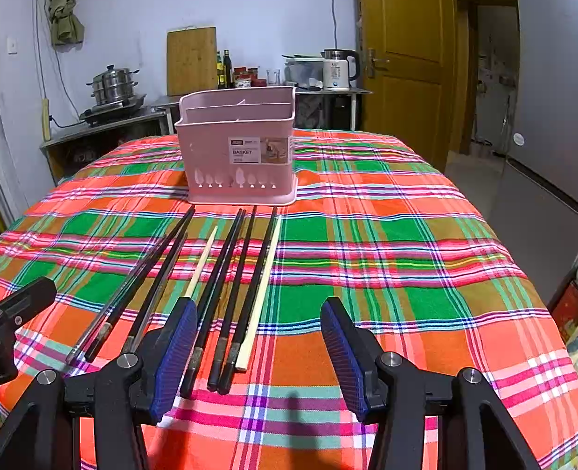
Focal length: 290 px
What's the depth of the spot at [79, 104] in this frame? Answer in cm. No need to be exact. 137 cm.
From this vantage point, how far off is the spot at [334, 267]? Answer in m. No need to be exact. 0.26 m.
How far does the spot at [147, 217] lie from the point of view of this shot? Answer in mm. 339 mm.
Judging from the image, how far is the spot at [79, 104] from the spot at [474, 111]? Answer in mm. 3877 mm.
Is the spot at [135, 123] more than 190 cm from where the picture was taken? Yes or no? No.
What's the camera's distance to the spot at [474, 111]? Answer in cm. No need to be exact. 267 cm.
